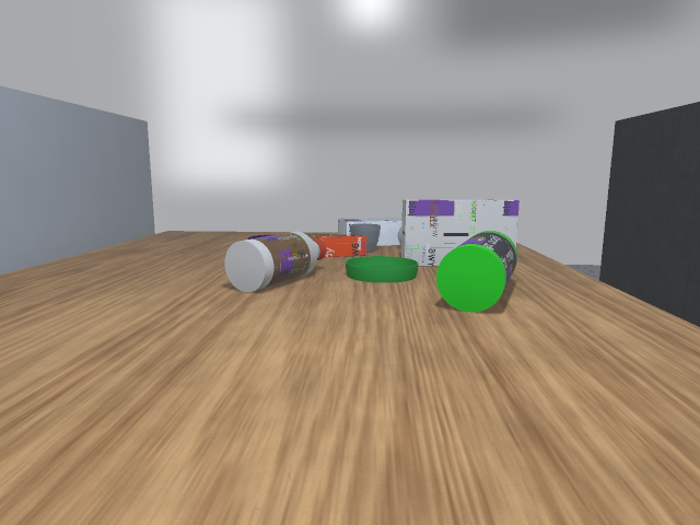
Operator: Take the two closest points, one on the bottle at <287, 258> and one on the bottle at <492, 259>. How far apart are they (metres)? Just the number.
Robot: 0.17
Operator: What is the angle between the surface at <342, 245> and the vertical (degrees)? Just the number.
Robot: 0
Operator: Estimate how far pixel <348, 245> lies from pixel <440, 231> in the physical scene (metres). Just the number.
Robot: 0.16
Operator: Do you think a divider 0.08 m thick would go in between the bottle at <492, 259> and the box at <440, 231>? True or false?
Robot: false
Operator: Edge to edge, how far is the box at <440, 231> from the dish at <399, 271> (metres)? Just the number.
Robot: 0.03
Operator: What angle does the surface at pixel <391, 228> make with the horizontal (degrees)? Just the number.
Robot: 90
